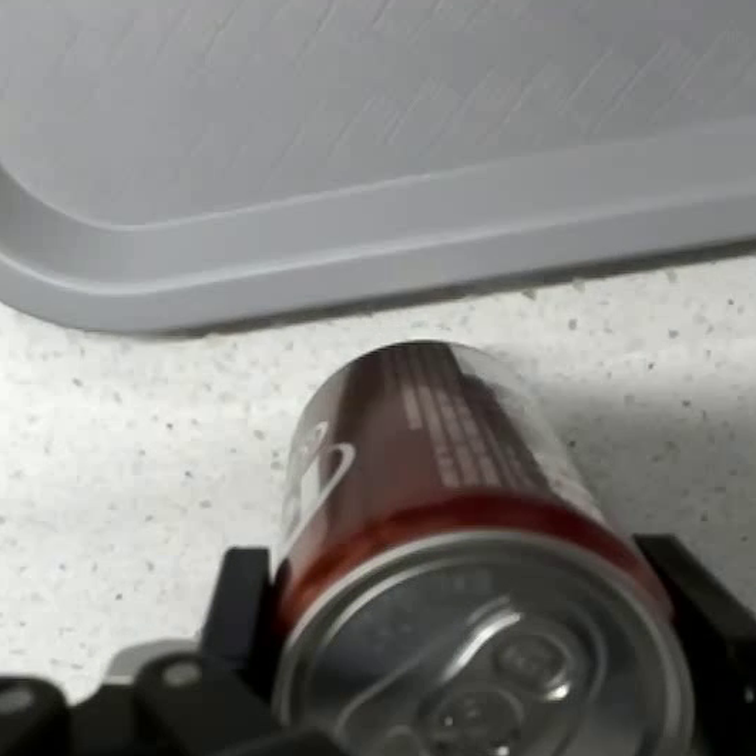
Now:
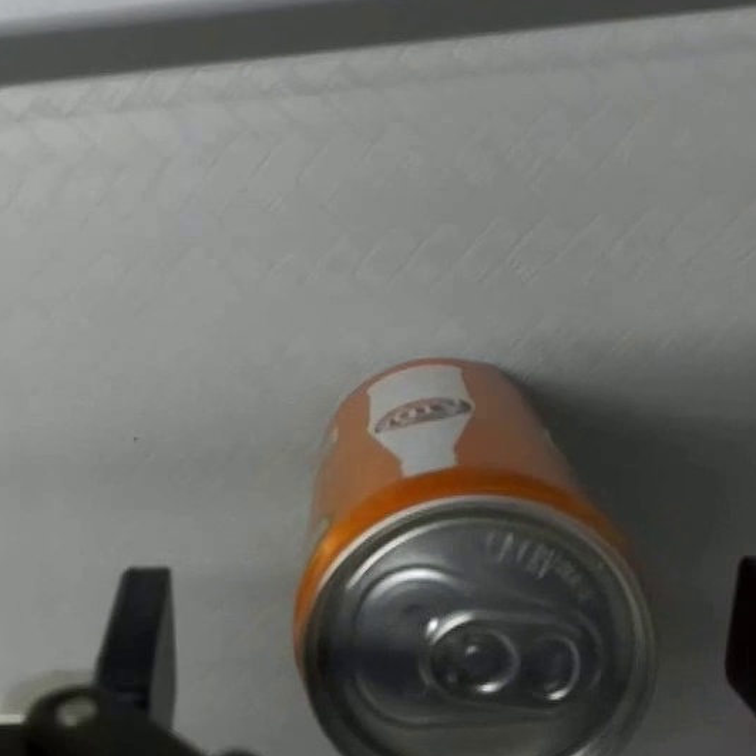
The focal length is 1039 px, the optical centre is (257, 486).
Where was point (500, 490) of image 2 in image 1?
moved
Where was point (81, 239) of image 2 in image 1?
out of view
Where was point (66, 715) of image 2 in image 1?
on the gripper
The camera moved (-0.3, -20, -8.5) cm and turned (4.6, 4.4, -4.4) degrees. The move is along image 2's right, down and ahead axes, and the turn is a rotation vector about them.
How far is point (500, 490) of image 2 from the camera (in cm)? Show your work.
In image 1: it moved, so can't triangulate
Estimated depth: about 15.6 cm
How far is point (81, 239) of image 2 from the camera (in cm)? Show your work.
In image 1: out of view, so can't triangulate
Estimated depth: about 24.9 cm
